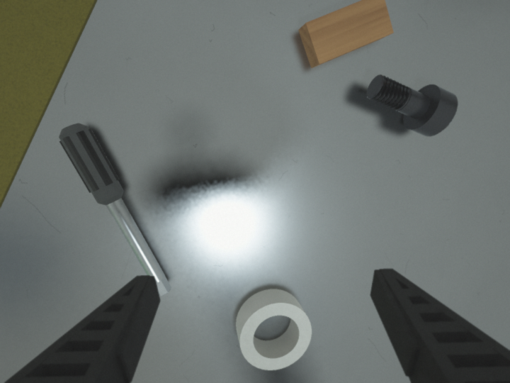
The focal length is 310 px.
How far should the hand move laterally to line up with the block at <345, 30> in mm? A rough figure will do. right: 51 mm
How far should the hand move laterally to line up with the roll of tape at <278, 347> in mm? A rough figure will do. right: 13 mm
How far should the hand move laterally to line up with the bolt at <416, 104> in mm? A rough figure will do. right: 97 mm
